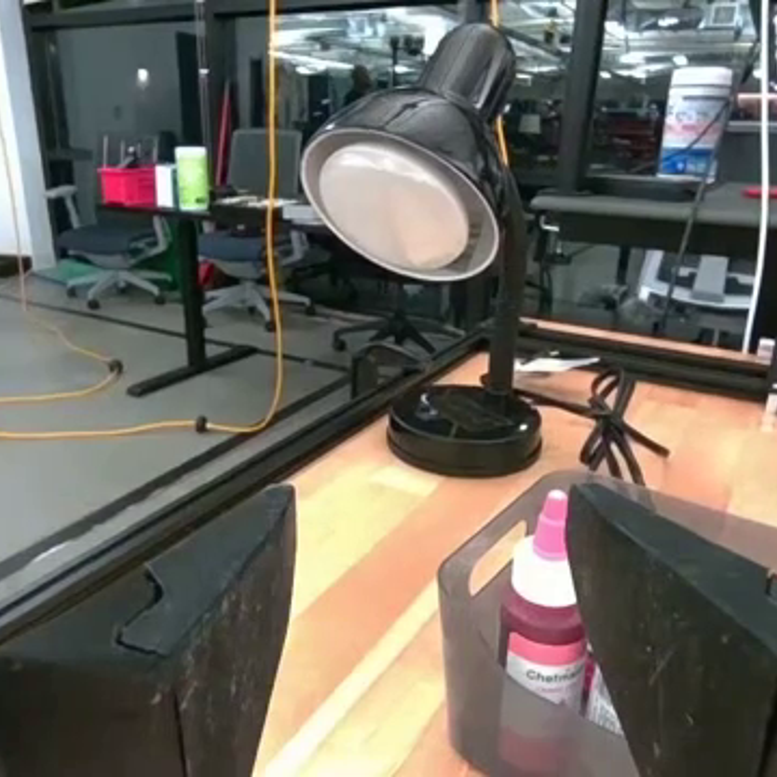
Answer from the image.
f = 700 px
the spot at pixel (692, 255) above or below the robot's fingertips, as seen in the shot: Above
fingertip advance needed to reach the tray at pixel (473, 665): 4.6 in
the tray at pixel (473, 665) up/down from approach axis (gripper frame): 5.2 in down
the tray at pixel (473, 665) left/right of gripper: Right
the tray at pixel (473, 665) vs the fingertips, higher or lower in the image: Lower
